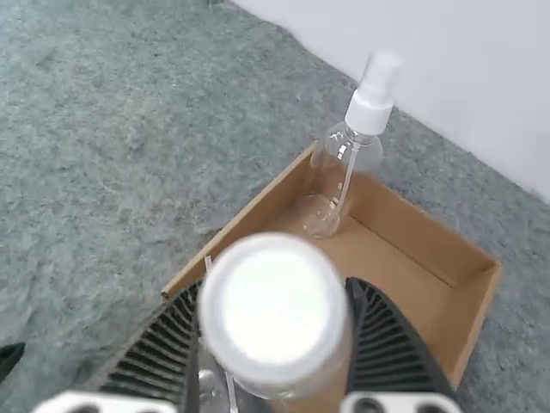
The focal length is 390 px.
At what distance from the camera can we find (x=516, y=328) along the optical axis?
0.292 m

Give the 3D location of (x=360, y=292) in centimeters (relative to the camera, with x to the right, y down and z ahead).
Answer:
(2.3, 2.5, 11.5)

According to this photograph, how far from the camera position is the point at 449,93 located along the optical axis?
364mm

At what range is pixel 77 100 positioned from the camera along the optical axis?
0.334 meters

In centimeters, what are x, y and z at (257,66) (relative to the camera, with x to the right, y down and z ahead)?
(-2.6, -14.3, 39.4)

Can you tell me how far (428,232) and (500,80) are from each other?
159mm

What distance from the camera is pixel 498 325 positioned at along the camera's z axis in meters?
0.291

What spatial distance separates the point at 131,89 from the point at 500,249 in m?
0.352

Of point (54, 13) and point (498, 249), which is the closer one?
point (498, 249)

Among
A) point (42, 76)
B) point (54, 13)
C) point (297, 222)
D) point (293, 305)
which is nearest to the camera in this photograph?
point (293, 305)

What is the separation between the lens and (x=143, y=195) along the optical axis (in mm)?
295

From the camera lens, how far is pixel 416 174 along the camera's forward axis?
35.7 cm

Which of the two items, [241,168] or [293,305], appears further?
[241,168]

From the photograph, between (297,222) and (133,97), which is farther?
(133,97)

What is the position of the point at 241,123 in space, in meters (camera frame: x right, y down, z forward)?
(-0.038, -0.076, 0.352)

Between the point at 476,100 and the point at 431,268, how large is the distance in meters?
0.166

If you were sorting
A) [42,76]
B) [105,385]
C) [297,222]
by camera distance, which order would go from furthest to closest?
[42,76]
[297,222]
[105,385]

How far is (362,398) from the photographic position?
0.077 meters

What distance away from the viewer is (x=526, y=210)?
357mm

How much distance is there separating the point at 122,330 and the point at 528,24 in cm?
36.0

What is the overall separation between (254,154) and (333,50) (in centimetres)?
16.2

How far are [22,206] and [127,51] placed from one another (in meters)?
0.184

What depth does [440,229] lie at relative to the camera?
268 millimetres
